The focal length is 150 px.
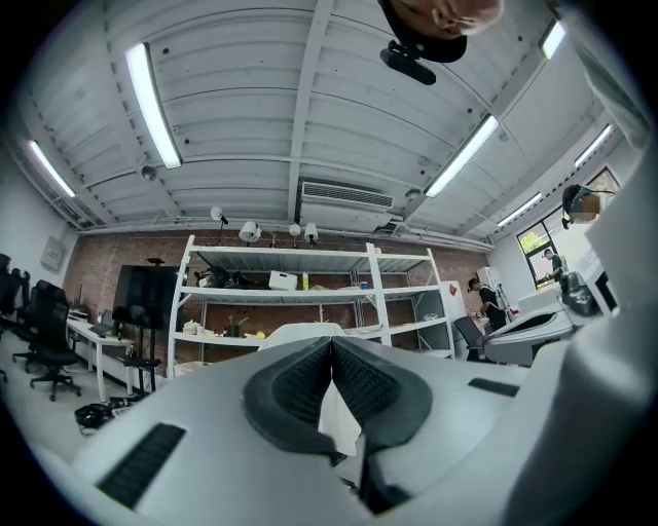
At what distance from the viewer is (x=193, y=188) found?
1.651 metres

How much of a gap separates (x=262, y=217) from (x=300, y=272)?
122.9cm

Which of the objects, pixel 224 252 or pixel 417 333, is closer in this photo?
pixel 224 252

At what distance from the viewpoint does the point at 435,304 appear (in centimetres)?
184.6

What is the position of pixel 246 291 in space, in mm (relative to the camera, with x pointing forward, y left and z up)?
(1238, 715, -249)

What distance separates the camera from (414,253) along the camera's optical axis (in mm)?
2784

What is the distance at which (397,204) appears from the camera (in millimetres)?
2380

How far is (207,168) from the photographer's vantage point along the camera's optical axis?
1.454 m

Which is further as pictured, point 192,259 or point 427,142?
point 192,259

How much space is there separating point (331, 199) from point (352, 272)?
3.419 feet

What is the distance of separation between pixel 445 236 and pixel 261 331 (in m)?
3.513

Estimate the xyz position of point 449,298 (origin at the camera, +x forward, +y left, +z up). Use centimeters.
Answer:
(177.8, -164.8, -49.2)

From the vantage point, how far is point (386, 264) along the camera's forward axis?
2.047 metres

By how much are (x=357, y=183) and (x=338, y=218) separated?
550mm

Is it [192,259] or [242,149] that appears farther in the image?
[192,259]

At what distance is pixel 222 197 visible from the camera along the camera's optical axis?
192.1 cm

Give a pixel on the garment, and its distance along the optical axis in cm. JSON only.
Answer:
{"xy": [307, 330], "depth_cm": 62.9}

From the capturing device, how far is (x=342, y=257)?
1734 millimetres
